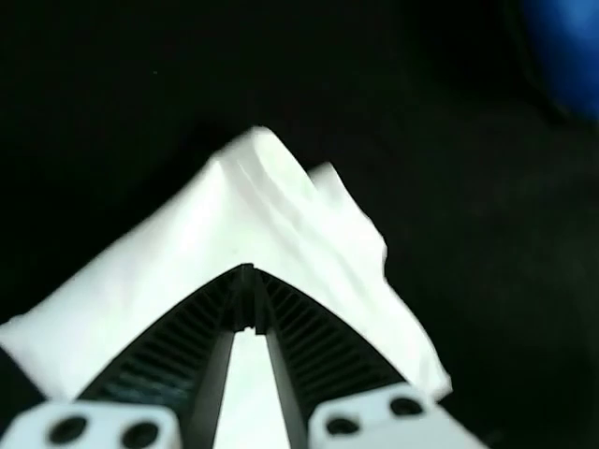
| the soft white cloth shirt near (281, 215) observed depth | 23.3 centimetres |
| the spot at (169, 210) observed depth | 23.6 centimetres |
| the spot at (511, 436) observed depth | 20.9 centimetres |
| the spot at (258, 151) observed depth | 23.8 centimetres |
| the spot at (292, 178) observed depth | 23.5 centimetres |
